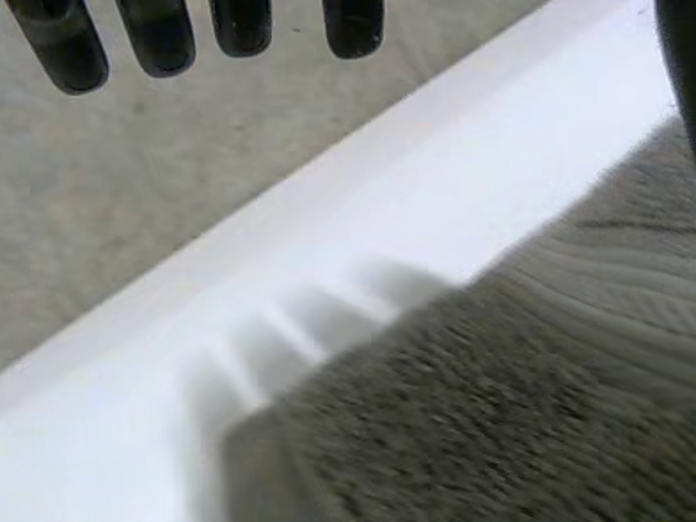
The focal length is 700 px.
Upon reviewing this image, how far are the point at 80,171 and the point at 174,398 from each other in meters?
0.282

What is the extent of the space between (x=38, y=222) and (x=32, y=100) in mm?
83

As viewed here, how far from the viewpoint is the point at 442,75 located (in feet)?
1.839

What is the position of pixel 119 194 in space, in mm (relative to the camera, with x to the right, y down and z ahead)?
(-163, -47, 504)

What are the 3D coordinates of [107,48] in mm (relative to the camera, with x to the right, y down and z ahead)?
(-165, -146, 486)

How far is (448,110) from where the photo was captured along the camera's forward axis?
435mm

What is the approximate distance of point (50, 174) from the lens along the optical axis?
488 mm

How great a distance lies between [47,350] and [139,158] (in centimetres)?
14.7

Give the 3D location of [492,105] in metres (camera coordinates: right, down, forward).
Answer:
(0.080, -0.086, 0.384)

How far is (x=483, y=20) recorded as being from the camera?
0.578 m

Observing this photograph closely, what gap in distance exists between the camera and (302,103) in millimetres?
538

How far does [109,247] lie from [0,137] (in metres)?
0.101

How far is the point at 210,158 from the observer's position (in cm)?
52.1

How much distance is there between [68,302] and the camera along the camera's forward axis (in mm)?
504

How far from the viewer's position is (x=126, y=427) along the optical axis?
10.62 inches

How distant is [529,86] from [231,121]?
235mm

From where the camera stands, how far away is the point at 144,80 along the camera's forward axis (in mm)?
498

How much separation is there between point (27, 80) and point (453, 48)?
322 mm
